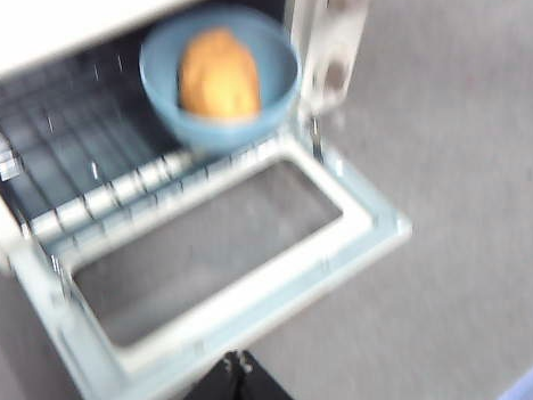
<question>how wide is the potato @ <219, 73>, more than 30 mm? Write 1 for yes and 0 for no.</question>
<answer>1</answer>
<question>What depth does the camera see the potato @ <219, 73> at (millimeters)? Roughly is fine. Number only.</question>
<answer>400</answer>
